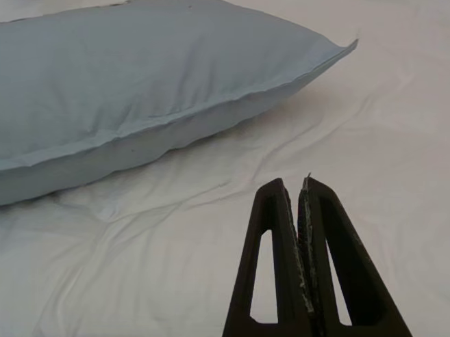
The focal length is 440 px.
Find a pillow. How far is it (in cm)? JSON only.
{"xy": [46, 101], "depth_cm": 41.9}
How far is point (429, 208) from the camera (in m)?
0.48
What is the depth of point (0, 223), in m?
0.47
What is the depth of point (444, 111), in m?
0.62
